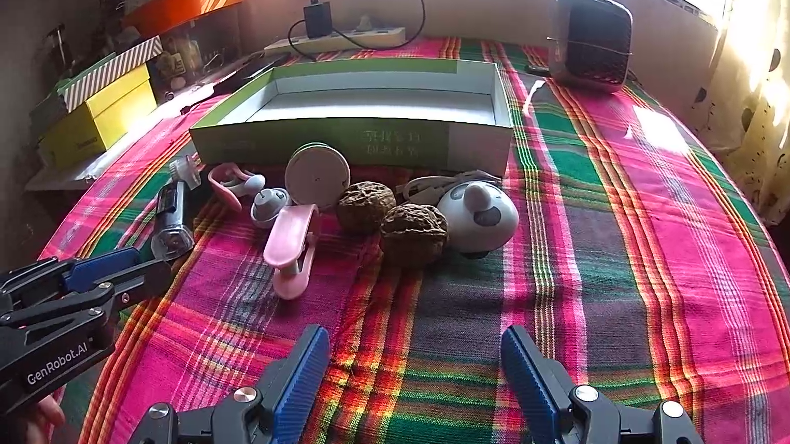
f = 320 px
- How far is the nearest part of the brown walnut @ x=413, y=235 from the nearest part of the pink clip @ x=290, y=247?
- 0.030m
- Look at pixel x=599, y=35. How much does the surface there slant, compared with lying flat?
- 81°
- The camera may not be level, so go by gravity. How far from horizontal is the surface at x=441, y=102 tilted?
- 1°
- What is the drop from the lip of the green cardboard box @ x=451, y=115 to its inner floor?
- 0.035m
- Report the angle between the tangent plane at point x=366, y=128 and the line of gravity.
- 1°
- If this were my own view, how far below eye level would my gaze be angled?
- 44°
